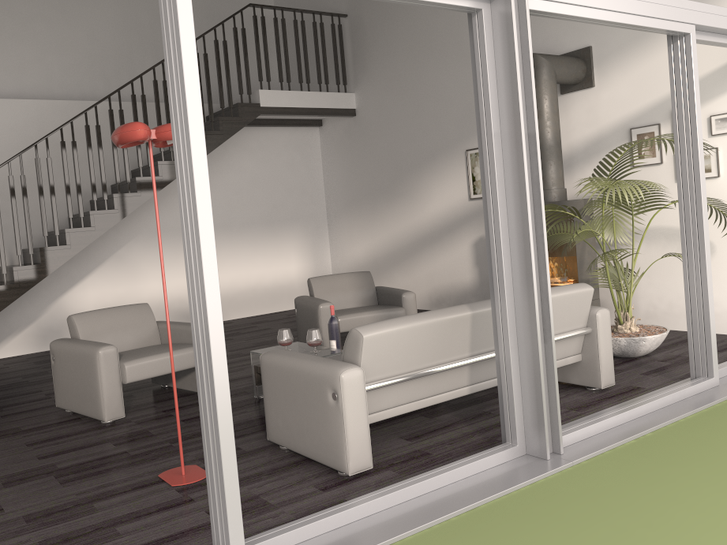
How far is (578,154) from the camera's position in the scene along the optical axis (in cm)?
686

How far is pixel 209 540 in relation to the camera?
284 cm

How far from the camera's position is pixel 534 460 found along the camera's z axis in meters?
3.36

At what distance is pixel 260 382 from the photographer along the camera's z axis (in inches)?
200

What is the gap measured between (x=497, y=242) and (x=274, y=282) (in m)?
7.06

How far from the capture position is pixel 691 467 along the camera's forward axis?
317 cm

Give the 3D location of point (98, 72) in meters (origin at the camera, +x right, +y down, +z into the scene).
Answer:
(-3.69, -2.79, 9.61)

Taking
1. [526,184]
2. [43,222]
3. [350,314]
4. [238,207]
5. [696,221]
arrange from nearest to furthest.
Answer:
[526,184], [696,221], [350,314], [43,222], [238,207]

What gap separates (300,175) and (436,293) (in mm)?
2963

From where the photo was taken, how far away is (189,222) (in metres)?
2.43

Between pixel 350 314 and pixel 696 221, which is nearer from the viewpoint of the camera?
pixel 696 221

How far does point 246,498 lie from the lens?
3.25m

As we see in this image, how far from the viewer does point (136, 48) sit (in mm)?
9923

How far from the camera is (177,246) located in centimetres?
928

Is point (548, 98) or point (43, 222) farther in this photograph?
point (43, 222)

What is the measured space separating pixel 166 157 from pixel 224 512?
6816 mm

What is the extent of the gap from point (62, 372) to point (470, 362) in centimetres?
303

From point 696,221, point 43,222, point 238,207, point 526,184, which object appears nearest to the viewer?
point 526,184

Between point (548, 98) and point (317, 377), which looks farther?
point (548, 98)

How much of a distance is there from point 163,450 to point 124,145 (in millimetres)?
1764

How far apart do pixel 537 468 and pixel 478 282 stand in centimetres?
504

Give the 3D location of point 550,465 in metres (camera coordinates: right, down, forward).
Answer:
(0.86, 0.89, 3.27)

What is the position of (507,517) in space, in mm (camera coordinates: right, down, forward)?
(574, 972, 2822)
